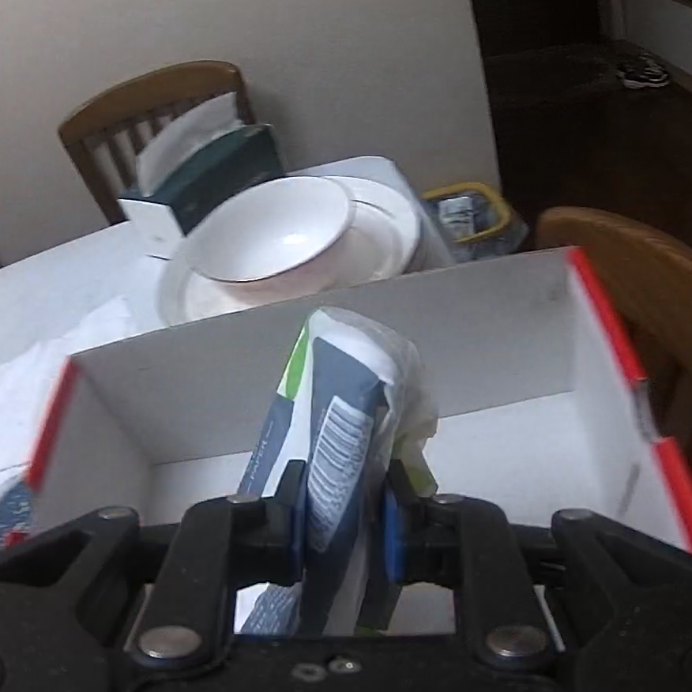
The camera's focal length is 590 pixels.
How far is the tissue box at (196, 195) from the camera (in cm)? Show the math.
Real span ~ 16.3 cm
Edge pixels: (136, 231), (276, 149)
Apparent span = sqrt((276 - 136)**2 + (231 - 149)**2) = 162 px
Depth = focal length * real span / apparent span = 590 * 16.3 / 162 = 59.4 cm
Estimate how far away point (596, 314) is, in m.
0.24
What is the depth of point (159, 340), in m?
0.31
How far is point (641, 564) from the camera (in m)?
0.07
